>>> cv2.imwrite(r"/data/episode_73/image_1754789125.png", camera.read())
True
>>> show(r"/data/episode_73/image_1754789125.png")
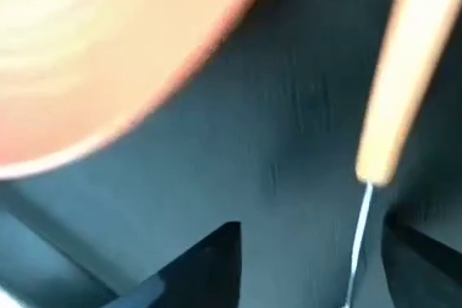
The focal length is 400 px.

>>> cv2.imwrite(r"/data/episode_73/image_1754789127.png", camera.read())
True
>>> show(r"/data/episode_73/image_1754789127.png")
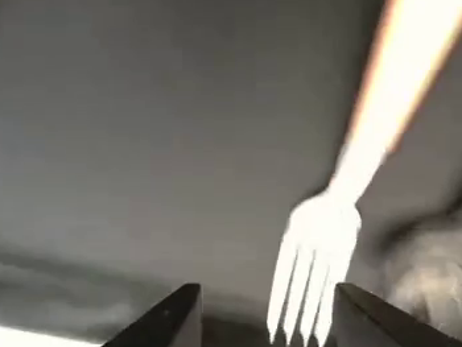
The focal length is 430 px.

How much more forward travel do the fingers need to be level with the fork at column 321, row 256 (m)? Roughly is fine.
0.05 m.

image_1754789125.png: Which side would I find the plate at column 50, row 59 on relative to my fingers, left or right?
Left.

